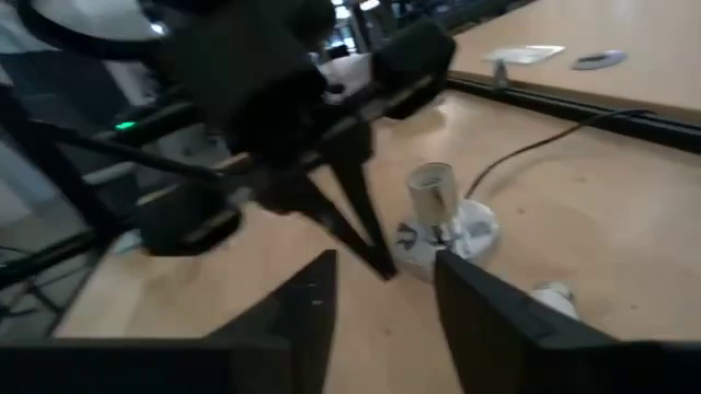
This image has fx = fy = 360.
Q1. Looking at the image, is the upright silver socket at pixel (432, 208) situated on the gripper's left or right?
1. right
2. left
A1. 1

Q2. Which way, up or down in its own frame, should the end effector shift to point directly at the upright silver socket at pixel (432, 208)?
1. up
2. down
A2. 2

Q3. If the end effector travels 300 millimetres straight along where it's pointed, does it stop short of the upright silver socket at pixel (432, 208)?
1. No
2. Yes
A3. 1

